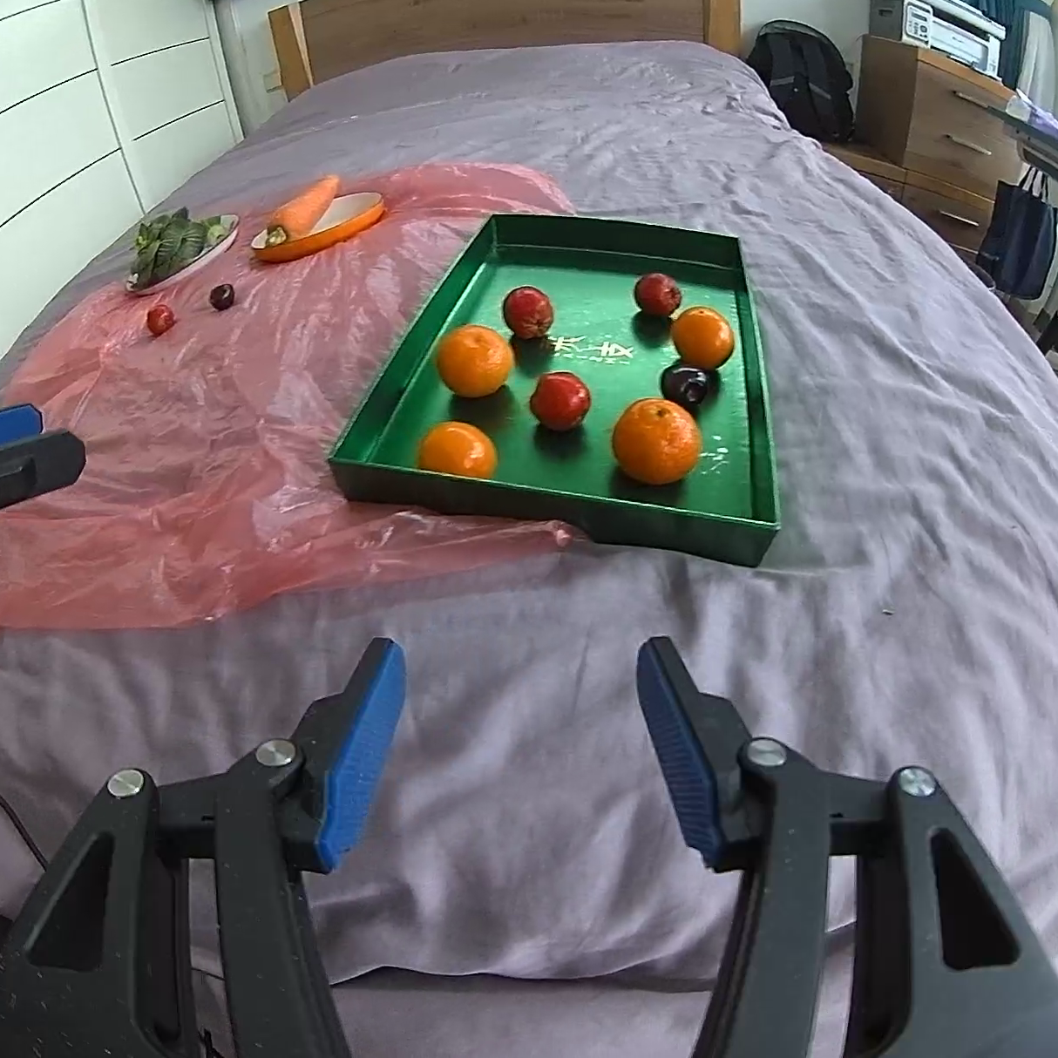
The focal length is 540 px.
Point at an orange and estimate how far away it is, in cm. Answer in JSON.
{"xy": [654, 434], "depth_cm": 24.9}
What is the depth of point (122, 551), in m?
0.27
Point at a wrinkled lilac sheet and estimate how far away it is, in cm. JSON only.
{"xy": [954, 600], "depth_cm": 19.1}
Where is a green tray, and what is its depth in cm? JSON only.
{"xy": [586, 249], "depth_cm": 42.8}
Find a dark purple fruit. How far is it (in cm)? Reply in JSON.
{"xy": [683, 383], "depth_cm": 28.8}
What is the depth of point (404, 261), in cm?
41.9
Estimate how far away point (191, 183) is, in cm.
93.3
